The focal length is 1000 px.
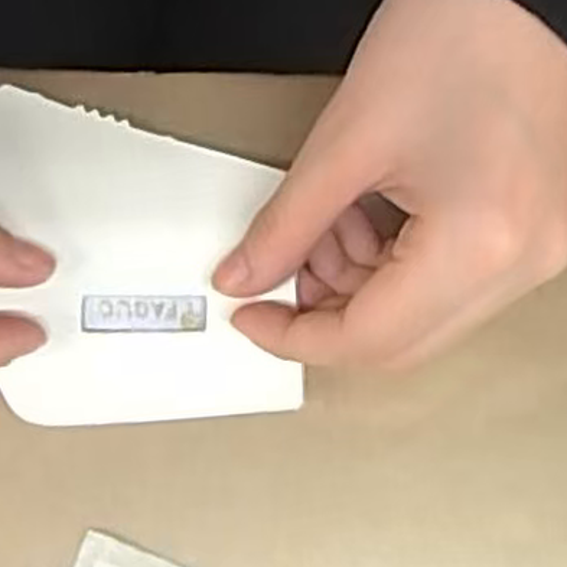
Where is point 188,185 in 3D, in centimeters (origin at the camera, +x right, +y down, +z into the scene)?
(-2.7, -2.8, 29.3)

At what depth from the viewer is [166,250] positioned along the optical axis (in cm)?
28.9

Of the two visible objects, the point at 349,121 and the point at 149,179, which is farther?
the point at 149,179

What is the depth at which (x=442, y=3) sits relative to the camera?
24.1 centimetres

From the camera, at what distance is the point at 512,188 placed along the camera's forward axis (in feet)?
0.759

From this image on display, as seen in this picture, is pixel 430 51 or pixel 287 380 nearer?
pixel 430 51

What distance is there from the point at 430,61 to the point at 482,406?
9.8 cm

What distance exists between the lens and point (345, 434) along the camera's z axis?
279 mm

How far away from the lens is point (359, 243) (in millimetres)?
280

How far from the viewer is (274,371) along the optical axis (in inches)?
10.80

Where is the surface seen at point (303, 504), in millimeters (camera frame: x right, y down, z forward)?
(6, 61, 274)

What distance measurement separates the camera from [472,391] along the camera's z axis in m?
0.281

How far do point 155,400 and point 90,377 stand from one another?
0.019 m

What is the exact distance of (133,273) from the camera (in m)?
0.287

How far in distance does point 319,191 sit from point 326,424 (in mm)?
67

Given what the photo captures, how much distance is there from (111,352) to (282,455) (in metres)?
0.055

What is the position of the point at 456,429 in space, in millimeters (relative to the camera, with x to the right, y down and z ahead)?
(49, 41, 279)

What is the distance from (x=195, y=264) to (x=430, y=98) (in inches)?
3.36

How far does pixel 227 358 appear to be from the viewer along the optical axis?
27.9 centimetres

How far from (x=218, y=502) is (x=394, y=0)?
0.139 m
